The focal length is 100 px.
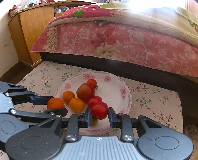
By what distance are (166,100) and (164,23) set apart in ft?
0.69

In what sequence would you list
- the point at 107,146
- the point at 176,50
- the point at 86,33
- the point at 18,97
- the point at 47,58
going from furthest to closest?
1. the point at 47,58
2. the point at 86,33
3. the point at 176,50
4. the point at 18,97
5. the point at 107,146

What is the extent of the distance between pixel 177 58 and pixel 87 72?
0.26 metres

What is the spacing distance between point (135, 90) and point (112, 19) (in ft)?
0.70

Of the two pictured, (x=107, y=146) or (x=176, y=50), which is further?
(x=176, y=50)

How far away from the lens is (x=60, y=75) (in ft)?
1.08

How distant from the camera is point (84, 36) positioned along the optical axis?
293 millimetres

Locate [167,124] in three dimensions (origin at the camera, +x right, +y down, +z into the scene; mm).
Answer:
(161, 101, 164)

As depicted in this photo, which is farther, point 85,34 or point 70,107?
point 85,34

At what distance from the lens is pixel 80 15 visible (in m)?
0.26

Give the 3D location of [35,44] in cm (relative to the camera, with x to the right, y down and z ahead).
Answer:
(-30.9, -18.1, 37.3)

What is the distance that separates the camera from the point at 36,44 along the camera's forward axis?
372mm

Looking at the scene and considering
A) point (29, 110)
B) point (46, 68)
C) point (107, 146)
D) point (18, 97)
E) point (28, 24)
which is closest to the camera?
point (107, 146)

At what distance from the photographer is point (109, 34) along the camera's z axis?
0.26 metres

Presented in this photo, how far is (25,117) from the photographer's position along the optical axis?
86 millimetres

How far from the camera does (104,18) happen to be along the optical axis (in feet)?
0.80

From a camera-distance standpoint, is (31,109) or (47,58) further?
(47,58)

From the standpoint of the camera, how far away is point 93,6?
26.0 centimetres

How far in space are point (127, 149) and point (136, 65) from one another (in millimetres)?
249

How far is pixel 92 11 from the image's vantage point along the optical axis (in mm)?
239

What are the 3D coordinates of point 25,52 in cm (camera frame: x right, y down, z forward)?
(-64.7, -25.9, 65.7)

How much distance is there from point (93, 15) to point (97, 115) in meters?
0.27

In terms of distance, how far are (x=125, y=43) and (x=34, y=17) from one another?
2.592ft
